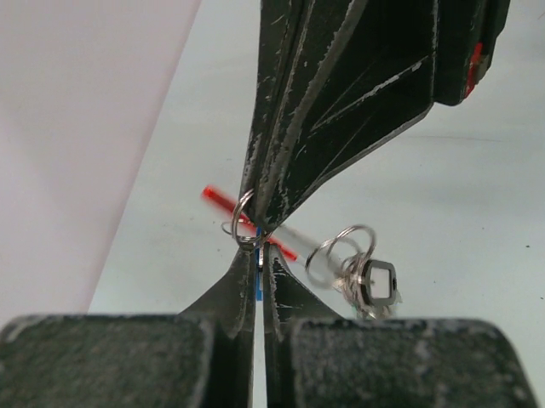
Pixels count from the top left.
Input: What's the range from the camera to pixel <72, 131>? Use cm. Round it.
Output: Its depth is about 62 centimetres.
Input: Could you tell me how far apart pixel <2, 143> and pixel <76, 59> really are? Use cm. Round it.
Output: It comes to 18 centimetres.
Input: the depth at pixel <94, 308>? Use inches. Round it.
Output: The depth is 26 inches.
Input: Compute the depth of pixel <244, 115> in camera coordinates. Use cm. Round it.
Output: I'd estimate 60 centimetres.
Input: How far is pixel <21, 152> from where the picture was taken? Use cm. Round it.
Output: It's 57 centimetres away.
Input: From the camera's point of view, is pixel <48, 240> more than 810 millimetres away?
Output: no
